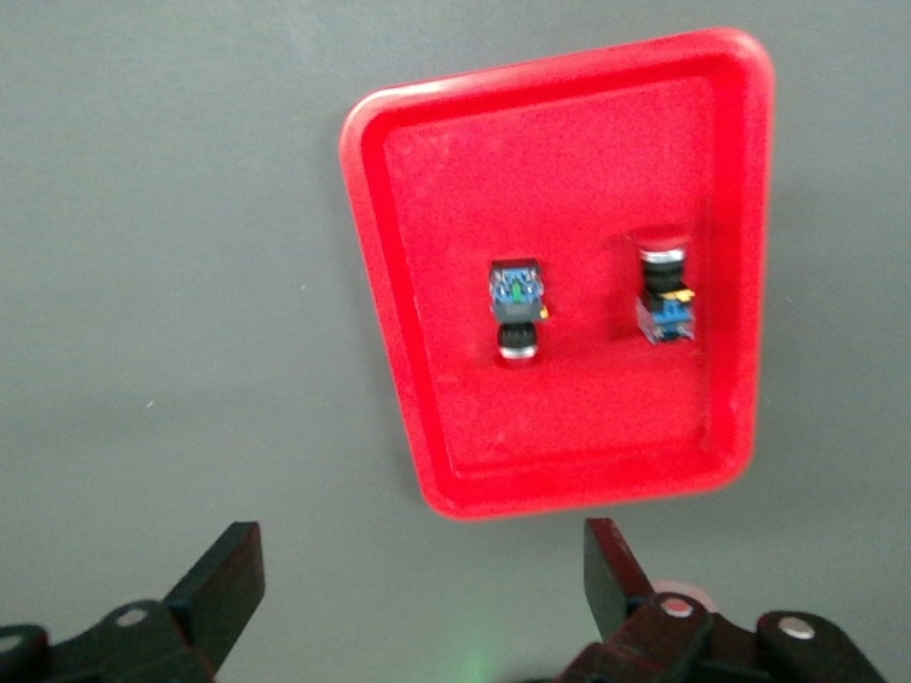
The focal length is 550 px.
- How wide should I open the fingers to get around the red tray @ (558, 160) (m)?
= 0.266
